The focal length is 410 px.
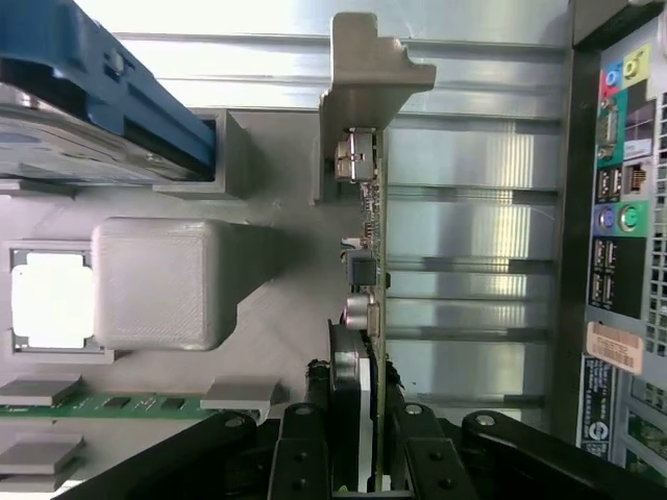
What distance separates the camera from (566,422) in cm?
22.2

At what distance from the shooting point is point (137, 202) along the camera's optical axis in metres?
0.221

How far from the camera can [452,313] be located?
231 mm

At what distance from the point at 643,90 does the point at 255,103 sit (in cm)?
18.6

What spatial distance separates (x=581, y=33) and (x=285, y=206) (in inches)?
6.79

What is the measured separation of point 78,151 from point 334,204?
0.126 metres

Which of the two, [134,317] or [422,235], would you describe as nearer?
[134,317]

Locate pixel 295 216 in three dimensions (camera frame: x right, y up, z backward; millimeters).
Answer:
(-20, 21, -223)

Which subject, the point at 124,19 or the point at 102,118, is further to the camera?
the point at 124,19

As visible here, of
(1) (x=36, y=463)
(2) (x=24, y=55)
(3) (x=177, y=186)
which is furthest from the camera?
(1) (x=36, y=463)

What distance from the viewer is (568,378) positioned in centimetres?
21.9

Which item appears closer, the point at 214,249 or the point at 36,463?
the point at 214,249

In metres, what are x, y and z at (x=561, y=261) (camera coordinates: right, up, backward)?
(0.121, -0.004, -0.216)

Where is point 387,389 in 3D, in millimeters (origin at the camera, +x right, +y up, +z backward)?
(16, -40, -123)

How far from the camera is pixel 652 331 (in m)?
0.172

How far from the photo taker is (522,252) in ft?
0.752

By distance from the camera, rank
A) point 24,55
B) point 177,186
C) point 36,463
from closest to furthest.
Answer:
point 24,55
point 177,186
point 36,463

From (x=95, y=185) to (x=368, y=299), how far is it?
0.558ft

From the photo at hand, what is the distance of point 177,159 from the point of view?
0.150 meters

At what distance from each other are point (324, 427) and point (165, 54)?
217 mm

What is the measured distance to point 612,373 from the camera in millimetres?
218

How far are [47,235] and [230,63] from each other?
137mm

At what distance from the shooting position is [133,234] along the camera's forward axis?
0.277 ft
